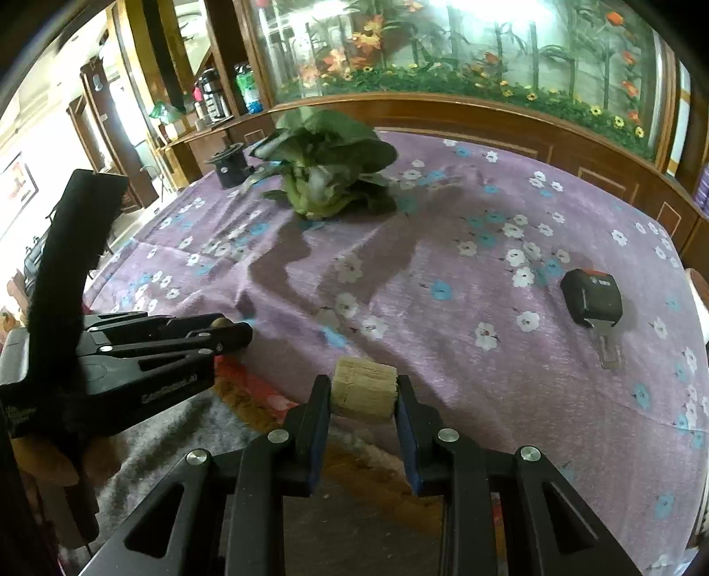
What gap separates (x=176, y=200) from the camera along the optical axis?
0.405 meters

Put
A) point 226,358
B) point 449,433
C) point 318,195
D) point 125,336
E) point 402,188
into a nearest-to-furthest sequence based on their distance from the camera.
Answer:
point 449,433
point 125,336
point 226,358
point 318,195
point 402,188

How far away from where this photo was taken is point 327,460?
0.434 feet

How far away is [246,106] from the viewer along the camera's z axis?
3.605 ft

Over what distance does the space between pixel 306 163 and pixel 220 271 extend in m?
0.138

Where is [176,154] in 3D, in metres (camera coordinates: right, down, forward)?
(-1.384, -1.230, 1.477)

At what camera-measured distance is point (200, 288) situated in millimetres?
245

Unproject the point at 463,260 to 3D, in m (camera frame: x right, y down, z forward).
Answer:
(0.091, -0.047, 0.218)

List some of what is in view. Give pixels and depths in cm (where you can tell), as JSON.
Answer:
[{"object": "black car key", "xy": [593, 301]}, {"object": "pale beige chunk", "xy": [364, 392], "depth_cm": 11.1}]

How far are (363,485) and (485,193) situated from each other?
31.5 cm

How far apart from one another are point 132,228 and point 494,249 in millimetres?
3696

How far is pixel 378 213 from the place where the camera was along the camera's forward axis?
269mm

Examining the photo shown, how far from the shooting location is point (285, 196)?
319 mm

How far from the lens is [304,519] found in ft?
0.384

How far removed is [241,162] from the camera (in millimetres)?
375

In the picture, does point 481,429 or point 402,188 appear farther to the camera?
point 402,188

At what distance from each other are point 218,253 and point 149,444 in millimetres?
213

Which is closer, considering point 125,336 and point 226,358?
point 125,336
